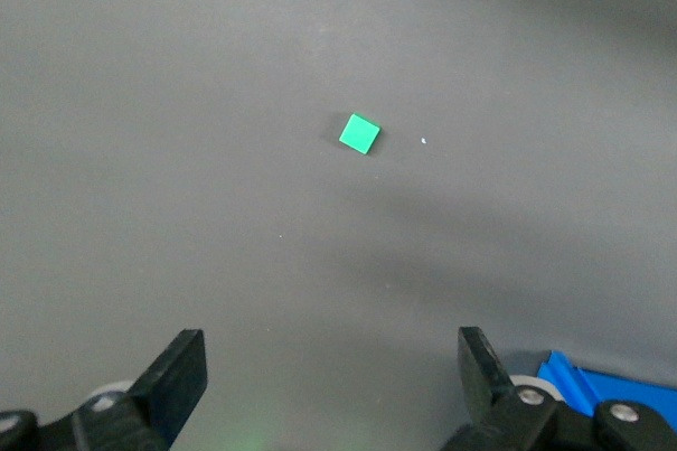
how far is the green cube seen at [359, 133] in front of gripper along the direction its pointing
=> Looks like 36.5 centimeters.
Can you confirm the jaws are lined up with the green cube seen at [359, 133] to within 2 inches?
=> no
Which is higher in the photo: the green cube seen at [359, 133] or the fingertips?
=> The green cube seen at [359, 133] is higher in the photo.
